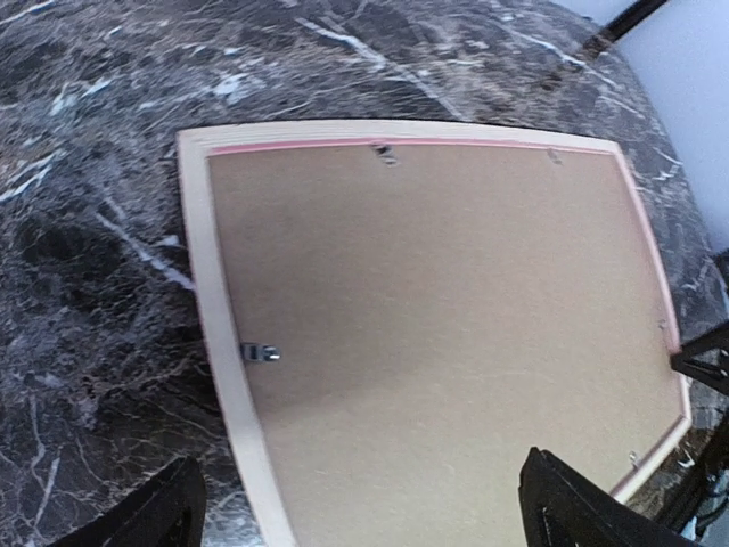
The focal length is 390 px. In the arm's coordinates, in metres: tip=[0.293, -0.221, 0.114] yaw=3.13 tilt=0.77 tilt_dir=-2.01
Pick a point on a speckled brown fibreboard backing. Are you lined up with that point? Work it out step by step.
Speckled brown fibreboard backing: at (459, 301)
Spot straight below the gripper: (287, 433)
Offset right in the image: about 0.106 m
Offset up in the image: about 0.074 m
Image right, in the arm's axes = (cos(yaw), sin(yaw)) = (cos(3.13), sin(3.13)) = (-1.000, 0.012)
Image up, in the arm's axes = (-sin(yaw), cos(yaw)) = (-0.012, -1.000)
Move = offset right * image right + offset up * image up = 0.106 * (-1.000, 0.012) + 0.074 * (-0.012, -1.000) = (-0.107, -0.073) m
Goal = tip + move = (0.293, -0.221) + (-0.107, -0.073) = (0.186, -0.294) m
Distance to move = sqrt((-0.107)^2 + (-0.073)^2) = 0.130 m
Lined up (within 0.02 m)? 0.130 >= 0.02, so no
